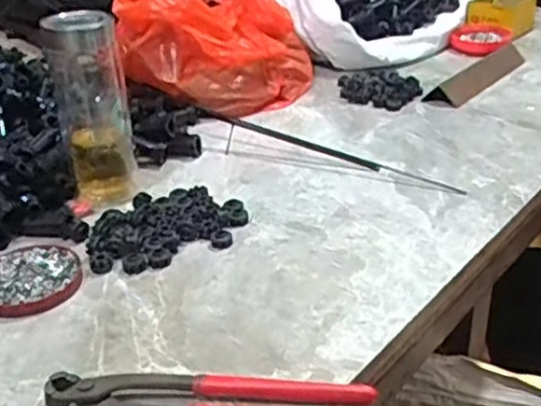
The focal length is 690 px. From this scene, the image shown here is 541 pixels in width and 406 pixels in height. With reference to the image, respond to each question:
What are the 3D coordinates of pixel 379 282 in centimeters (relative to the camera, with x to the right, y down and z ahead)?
(8.5, 6.2, 54.4)

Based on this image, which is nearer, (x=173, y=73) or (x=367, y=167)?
(x=367, y=167)

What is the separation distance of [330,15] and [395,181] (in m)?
0.35

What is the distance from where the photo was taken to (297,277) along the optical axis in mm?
556

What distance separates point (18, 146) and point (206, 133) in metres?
0.20

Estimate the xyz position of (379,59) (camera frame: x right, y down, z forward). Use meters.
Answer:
(0.151, -0.199, 0.953)

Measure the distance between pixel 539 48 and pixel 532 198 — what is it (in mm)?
432

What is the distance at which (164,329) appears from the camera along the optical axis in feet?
1.67

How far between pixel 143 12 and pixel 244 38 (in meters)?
0.14

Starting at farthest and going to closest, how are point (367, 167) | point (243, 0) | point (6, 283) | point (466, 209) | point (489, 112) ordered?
1. point (243, 0)
2. point (489, 112)
3. point (367, 167)
4. point (466, 209)
5. point (6, 283)

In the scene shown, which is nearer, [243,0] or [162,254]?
[162,254]

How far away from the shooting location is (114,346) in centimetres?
49.7

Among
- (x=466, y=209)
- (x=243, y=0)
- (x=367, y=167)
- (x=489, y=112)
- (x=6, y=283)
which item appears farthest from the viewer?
(x=243, y=0)

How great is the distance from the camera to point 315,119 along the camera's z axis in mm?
836

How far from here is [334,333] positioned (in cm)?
49.4

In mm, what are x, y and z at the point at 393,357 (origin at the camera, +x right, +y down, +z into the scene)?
(88, 110, 498)

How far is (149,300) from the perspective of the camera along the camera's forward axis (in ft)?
1.77

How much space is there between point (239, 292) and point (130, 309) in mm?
83

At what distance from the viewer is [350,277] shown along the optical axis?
551mm

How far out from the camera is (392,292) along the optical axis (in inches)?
20.91

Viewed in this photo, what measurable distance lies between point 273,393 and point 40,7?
934 mm

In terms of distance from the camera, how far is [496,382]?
0.64m
